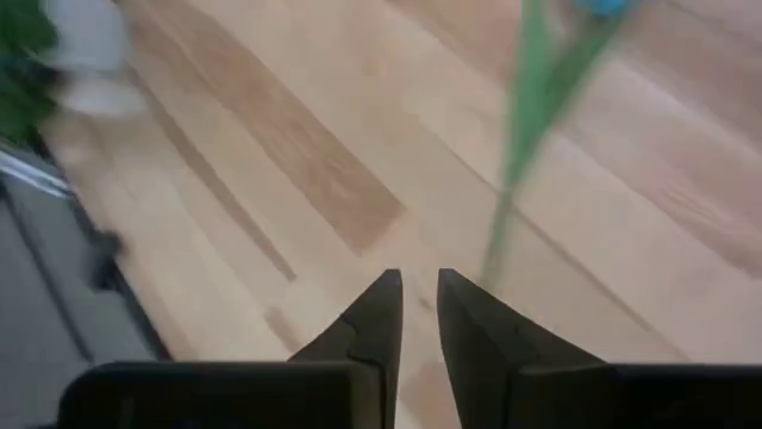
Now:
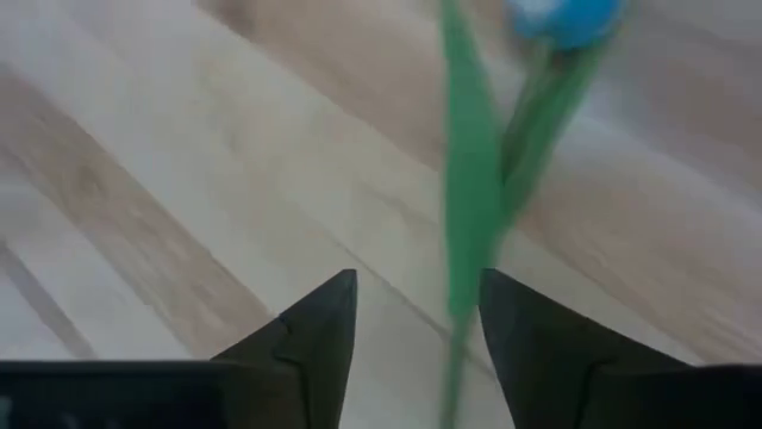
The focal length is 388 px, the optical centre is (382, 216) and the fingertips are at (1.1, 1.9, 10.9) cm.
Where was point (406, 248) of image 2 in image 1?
[483, 142]
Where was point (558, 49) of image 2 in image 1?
[594, 12]
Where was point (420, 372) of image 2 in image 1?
[479, 220]
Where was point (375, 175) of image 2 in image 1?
[469, 97]
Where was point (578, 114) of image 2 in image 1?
[609, 59]
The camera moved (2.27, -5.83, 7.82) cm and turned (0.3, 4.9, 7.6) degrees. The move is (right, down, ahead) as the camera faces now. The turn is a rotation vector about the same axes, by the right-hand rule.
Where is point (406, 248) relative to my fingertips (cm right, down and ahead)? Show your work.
In image 1: (483, 142)
Lens distortion: small
Without the rotation = (483, 142) rotated by (-0.3, -4.9, -7.6) degrees = (438, 135)
Shift in y = 135 - 248 = -113 px
Pixels from centre = 135 - 216 = -81 px
Depth = (focal length * move down - pixels from centre * move ahead) / shift = (388 * (-5.83) - (-81) * 7.82) / (-113) = (-2262.04 - (-633.42)) / (-113) = -1628.62 / (-113) = 14.4 cm
Right of the camera = (x - centre x) * depth / focal length = (406 - 382) * 14.4 / 388 = 0.9 cm
Down from the camera = (y - centre y) * depth / focal length = (248 - 216) * 14.4 / 388 = 1.2 cm
Offset = (right, down, depth) - fingertips = (0.9, 1.2, 14.4) - (1.1, 1.9, 10.9) = (-0.2, -0.7, 3.5) cm
Between the fingers? no
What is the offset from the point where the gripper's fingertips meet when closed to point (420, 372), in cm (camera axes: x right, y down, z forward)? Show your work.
In image 1: (479, 220)
Lens distortion: small
Without the rotation = (479, 220) rotated by (-0.3, -4.9, -7.6) degrees = (444, 211)
Shift in y = 211 - 372 = -161 px
Pixels from centre = 211 - 216 = -5 px
Depth = (focal length * move down - pixels from centre * move ahead) / shift = (388 * (-5.83) - (-5) * 7.82) / (-161) = (-2262.04 - (-39.1)) / (-161) = -2222.94 / (-161) = 13.8 cm
Right of the camera = (x - centre x) * depth / focal length = (420 - 382) * 13.8 / 388 = 1.4 cm
Down from the camera = (y - centre y) * depth / focal length = (372 - 216) * 13.8 / 388 = 5.5 cm
Offset = (right, down, depth) - fingertips = (1.4, 5.5, 13.8) - (1.1, 1.9, 10.9) = (0.3, 3.6, 2.9) cm
Between the fingers? no
